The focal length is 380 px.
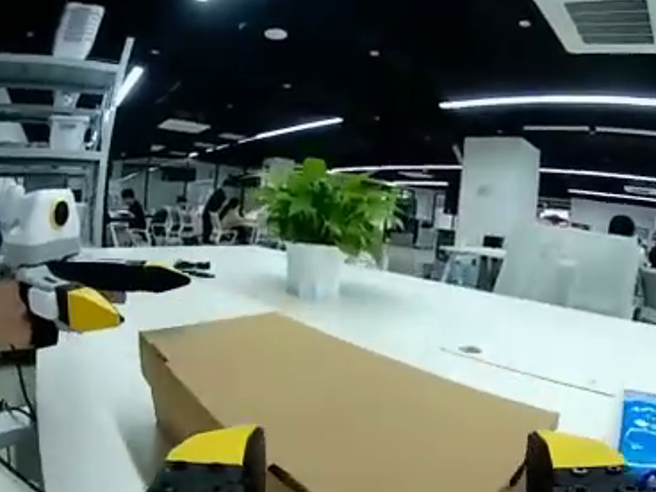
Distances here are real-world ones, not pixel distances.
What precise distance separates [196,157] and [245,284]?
541.8 centimetres

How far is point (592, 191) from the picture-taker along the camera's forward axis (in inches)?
185.98

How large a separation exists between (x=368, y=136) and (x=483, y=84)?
2.35m

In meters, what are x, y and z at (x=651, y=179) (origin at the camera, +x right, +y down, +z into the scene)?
(4.757, -1.104, 4.009)

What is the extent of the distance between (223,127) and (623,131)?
5877 millimetres

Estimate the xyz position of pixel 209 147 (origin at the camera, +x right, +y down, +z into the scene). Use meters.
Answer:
(-1.961, -1.606, 5.782)

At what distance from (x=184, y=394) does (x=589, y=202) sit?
6161 millimetres

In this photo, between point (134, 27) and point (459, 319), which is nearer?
point (459, 319)

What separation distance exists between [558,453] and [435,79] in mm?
4251

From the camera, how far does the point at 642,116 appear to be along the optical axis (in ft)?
10.56

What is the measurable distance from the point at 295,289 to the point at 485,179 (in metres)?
5.25

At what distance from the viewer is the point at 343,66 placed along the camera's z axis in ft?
12.32

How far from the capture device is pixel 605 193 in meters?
4.57

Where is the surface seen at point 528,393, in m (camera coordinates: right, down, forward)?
(0.251, 0.188, 0.402)

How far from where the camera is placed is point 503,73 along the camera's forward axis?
3216 millimetres

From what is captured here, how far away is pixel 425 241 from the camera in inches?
223.18

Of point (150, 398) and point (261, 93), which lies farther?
point (261, 93)

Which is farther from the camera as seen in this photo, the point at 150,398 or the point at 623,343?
the point at 623,343

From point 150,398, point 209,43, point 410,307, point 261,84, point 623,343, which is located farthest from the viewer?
point 261,84

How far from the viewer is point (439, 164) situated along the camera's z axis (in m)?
5.50

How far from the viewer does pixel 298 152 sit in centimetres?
579.5

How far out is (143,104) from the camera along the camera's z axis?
5.10 m

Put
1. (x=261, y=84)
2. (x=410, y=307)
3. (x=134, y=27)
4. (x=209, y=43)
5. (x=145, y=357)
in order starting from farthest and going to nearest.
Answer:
1. (x=261, y=84)
2. (x=209, y=43)
3. (x=134, y=27)
4. (x=410, y=307)
5. (x=145, y=357)
